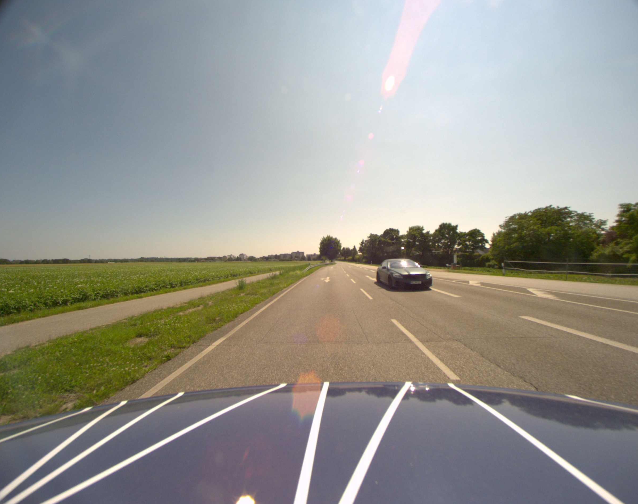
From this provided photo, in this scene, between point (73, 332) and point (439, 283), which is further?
point (439, 283)

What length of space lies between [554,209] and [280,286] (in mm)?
69287

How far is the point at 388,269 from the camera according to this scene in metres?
13.1

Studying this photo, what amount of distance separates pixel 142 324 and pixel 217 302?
10.9 ft

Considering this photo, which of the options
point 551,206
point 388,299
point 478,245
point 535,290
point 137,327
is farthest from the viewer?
point 478,245

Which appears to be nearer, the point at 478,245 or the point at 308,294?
the point at 308,294

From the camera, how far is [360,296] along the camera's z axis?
33.3ft

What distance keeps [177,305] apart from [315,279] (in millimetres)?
11109

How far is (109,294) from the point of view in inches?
468

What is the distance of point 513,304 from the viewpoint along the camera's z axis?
763 centimetres

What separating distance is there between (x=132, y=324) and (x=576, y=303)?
1337 centimetres

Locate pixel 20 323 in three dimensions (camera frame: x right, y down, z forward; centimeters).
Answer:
(-877, 210, 735)

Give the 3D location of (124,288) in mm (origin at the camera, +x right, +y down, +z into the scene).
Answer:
(-10165, 1936, 12966)

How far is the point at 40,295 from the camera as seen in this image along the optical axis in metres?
9.93

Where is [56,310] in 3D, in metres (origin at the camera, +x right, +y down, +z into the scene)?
(-10.04, 2.26, 9.54)

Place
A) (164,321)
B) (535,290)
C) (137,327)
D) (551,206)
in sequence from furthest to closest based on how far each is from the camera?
1. (551,206)
2. (535,290)
3. (164,321)
4. (137,327)

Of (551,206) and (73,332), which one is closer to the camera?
(73,332)

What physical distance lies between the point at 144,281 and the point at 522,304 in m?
19.9

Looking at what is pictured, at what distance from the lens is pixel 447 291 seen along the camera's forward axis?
10.5 metres

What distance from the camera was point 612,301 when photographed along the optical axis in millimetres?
7464

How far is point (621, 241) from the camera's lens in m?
37.9

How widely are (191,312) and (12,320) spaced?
4.67 metres

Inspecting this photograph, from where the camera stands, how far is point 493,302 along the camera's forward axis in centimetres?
805
